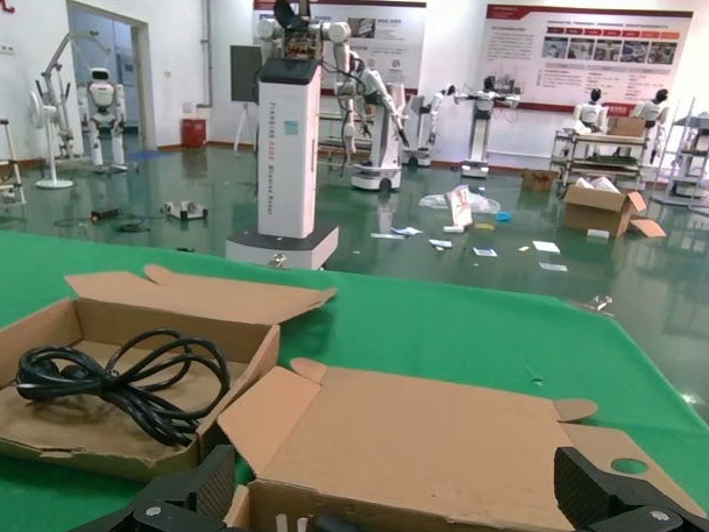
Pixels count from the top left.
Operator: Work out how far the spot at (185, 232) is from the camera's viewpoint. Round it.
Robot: Approx. 367 cm.
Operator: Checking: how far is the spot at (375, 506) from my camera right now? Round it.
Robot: Approx. 28 cm.
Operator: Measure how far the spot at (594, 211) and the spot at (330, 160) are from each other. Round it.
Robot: Approx. 330 cm.
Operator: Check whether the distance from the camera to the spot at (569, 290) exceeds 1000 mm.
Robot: Yes.
